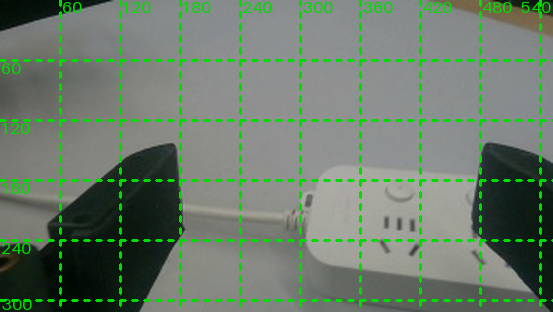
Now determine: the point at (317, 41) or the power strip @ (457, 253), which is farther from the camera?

The point at (317, 41) is deeper.

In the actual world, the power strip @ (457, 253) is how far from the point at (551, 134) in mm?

I'd say 164 millimetres.

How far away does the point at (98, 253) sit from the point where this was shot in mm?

Close to 60 millimetres.

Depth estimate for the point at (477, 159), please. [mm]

About 253 millimetres.

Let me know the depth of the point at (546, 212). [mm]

About 73 millimetres from the camera.

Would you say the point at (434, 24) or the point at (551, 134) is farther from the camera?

The point at (434, 24) sits farther back.

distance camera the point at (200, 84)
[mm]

It's roughly 361 millimetres from the lens.

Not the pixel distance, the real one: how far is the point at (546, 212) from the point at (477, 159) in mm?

Roughly 199 millimetres.

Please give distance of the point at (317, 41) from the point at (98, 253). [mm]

Around 382 millimetres, point to point.

